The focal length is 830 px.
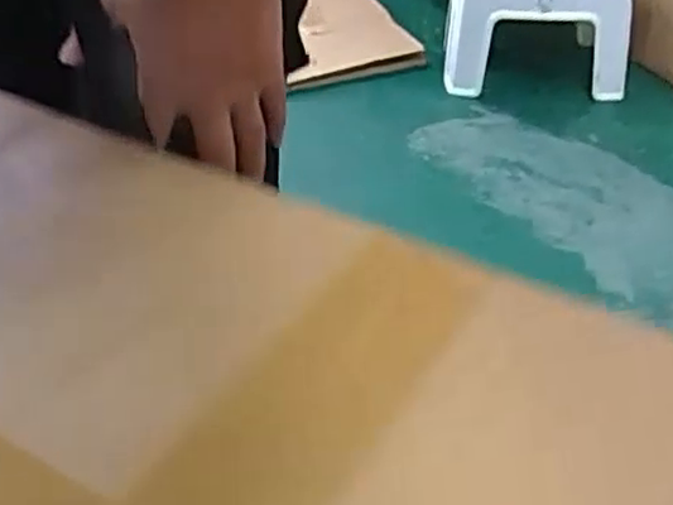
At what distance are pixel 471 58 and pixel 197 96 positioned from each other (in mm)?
1103

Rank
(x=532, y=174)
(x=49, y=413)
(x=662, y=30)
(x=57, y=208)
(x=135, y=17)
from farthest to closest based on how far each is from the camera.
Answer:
(x=662, y=30), (x=532, y=174), (x=135, y=17), (x=57, y=208), (x=49, y=413)

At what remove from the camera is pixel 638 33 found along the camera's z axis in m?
1.514

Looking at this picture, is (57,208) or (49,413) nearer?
(49,413)

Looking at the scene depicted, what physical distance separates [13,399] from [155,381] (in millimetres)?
44

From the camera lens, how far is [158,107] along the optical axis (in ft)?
1.546

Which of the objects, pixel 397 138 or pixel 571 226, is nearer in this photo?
pixel 571 226

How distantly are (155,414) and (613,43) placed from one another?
1.415m

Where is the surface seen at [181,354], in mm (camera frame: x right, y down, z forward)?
(-53, 35, 288)

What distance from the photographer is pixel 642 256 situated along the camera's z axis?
1160 millimetres

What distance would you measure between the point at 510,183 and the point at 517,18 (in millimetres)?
350

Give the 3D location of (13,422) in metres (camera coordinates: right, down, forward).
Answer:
(-0.100, 0.053, 0.261)

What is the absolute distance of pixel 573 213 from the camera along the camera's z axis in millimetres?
1217

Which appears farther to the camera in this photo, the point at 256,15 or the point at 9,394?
the point at 256,15

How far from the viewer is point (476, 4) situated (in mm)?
1473

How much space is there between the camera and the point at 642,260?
45.52 inches

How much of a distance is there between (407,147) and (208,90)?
3.142 ft

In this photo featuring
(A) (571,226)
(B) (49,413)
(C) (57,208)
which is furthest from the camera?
(A) (571,226)

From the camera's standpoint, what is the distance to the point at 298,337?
0.987ft

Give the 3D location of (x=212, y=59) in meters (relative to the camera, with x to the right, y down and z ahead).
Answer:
(-0.068, -0.107, 0.470)

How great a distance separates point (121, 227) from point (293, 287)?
8.0cm

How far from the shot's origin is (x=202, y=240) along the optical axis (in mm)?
332

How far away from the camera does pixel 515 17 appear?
146.8 centimetres
